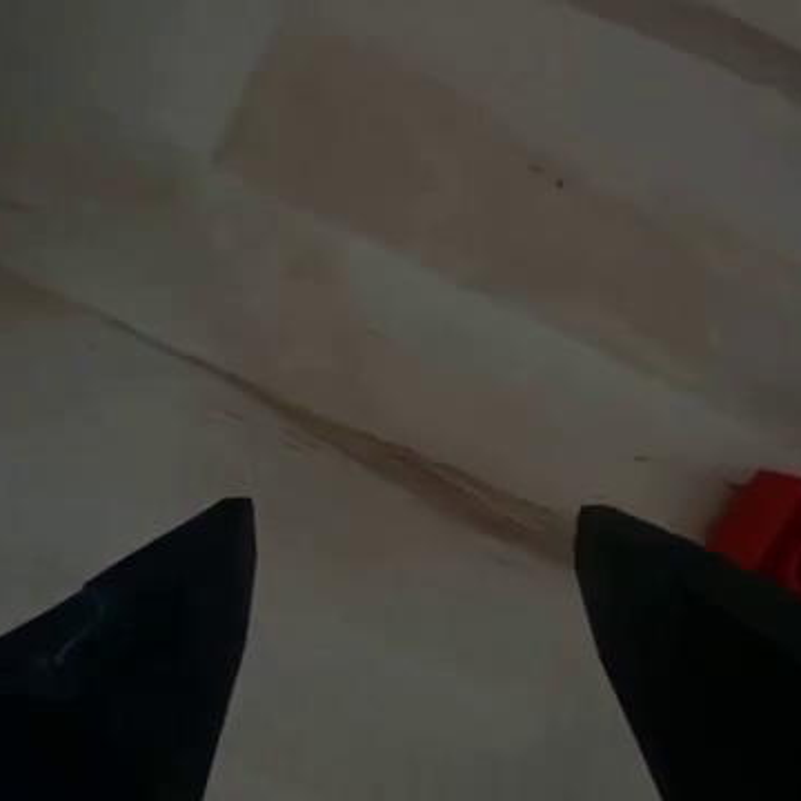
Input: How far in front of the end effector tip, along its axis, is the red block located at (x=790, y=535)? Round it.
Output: 5 cm.
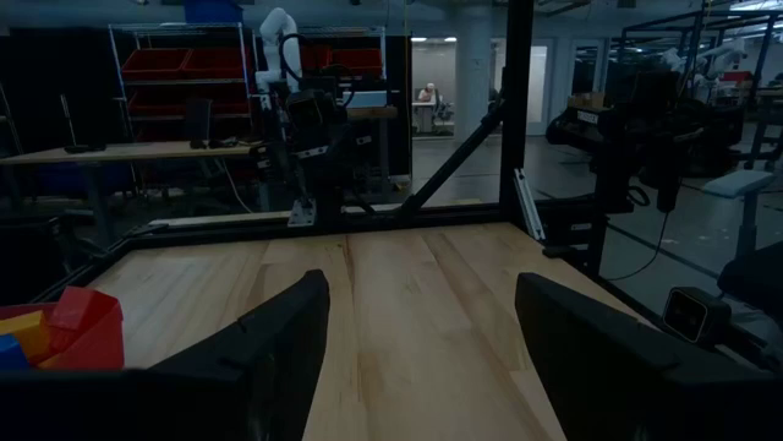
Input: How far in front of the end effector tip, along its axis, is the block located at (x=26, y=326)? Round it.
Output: 20 cm.
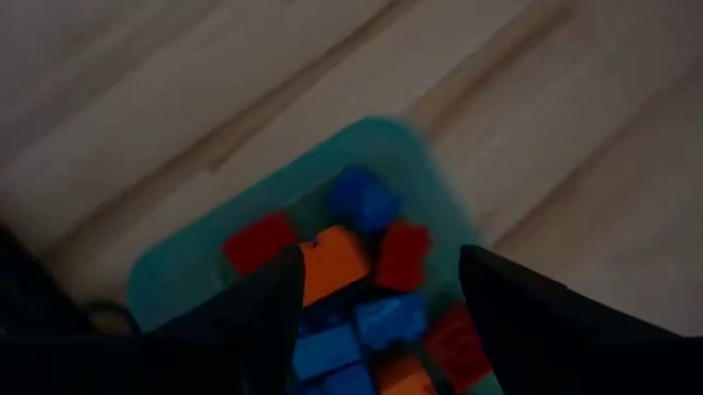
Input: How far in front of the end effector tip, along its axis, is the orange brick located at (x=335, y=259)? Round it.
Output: 3 cm.
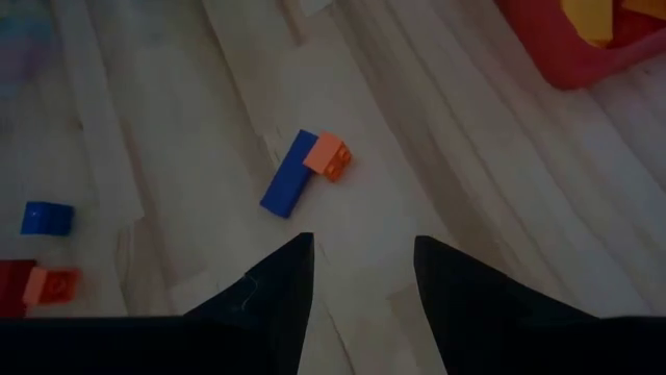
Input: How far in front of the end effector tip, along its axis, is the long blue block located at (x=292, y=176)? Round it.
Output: 17 cm.
